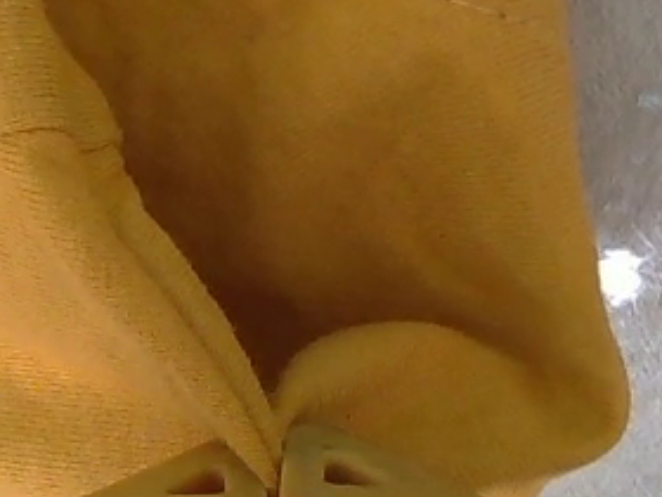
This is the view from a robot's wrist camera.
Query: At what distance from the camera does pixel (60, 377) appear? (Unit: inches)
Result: 4 in
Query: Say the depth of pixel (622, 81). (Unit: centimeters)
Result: 10 cm
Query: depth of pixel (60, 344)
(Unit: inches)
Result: 4 in
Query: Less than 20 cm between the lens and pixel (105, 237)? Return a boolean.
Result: true
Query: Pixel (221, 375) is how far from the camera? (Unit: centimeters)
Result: 10 cm
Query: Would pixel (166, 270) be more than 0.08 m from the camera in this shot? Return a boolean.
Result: true
